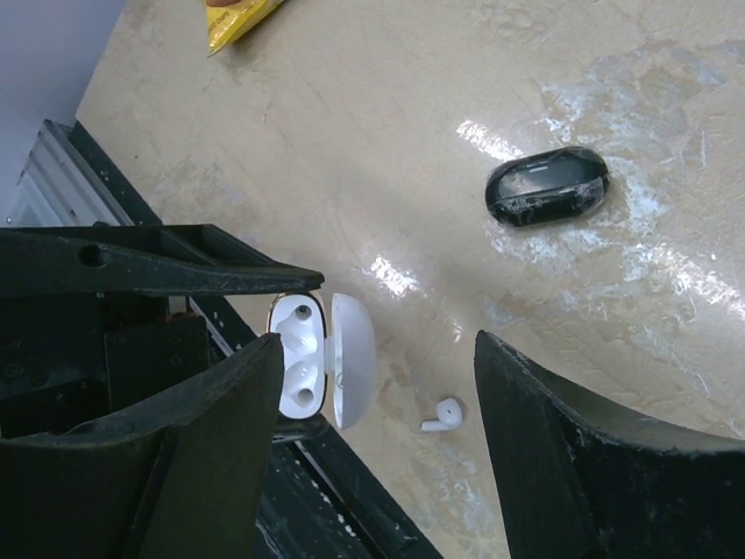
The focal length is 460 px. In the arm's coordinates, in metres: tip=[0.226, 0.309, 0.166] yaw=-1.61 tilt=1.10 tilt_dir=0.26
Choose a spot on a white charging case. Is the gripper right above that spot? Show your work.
White charging case: at (342, 355)
Going straight down, the gripper lands at: (502, 346)
Error right in the picture ≈ -0.022 m
Error up in the picture ≈ -0.005 m
Picture right, in the arm's axes = (cos(yaw), sin(yaw)) = (cos(-1.61), sin(-1.61)) = (-0.039, -0.999)
Picture up, in the arm's axes = (-sin(yaw), cos(yaw)) = (0.999, -0.039)
Move = error right * picture right + error up * picture up = -0.022 * (-0.039, -0.999) + (-0.005) * (0.999, -0.039) = (-0.004, 0.022) m
New position = tip + move = (0.226, 0.309) + (-0.004, 0.022) = (0.222, 0.331) m
Distance to move = sqrt((-0.004)^2 + 0.022^2) = 0.022 m
Lined up (within 0.02 m)? 0.022 >= 0.02, so no
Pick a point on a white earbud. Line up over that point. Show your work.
White earbud: at (448, 419)
Going straight down, the gripper lands at: (502, 346)
Error right in the picture ≈ -0.033 m
Error up in the picture ≈ -0.044 m
Picture right, in the arm's axes = (cos(yaw), sin(yaw)) = (cos(-1.61), sin(-1.61)) = (-0.039, -0.999)
Picture up, in the arm's axes = (-sin(yaw), cos(yaw)) = (0.999, -0.039)
Move = error right * picture right + error up * picture up = -0.033 * (-0.039, -0.999) + (-0.044) * (0.999, -0.039) = (-0.043, 0.035) m
New position = tip + move = (0.226, 0.309) + (-0.043, 0.035) = (0.183, 0.344) m
Distance to move = sqrt((-0.043)^2 + 0.035^2) = 0.055 m
Already lined up (within 0.02 m)? 0.055 >= 0.02, so no
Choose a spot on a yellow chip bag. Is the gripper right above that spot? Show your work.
Yellow chip bag: at (228, 22)
Going straight down, the gripper lands at: (502, 346)
Error right in the picture ≈ -0.211 m
Error up in the picture ≈ 0.271 m
Picture right, in the arm's axes = (cos(yaw), sin(yaw)) = (cos(-1.61), sin(-1.61)) = (-0.039, -0.999)
Picture up, in the arm's axes = (-sin(yaw), cos(yaw)) = (0.999, -0.039)
Move = error right * picture right + error up * picture up = -0.211 * (-0.039, -0.999) + 0.271 * (0.999, -0.039) = (0.279, 0.200) m
New position = tip + move = (0.226, 0.309) + (0.279, 0.200) = (0.505, 0.509) m
Distance to move = sqrt(0.279^2 + 0.200^2) = 0.343 m
Lined up (within 0.02 m)? 0.343 >= 0.02, so no
